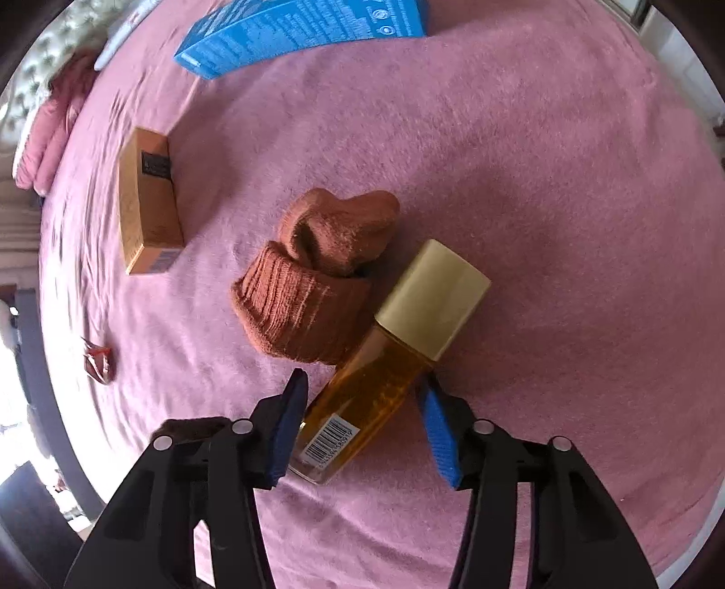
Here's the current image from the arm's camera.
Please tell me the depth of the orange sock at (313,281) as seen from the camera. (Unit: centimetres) 9.2 centimetres.
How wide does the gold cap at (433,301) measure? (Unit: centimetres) 2.8 centimetres wide.
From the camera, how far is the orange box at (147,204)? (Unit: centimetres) 13.8 centimetres or so.
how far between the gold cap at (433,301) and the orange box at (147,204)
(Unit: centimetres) My estimate is 18.7 centimetres.
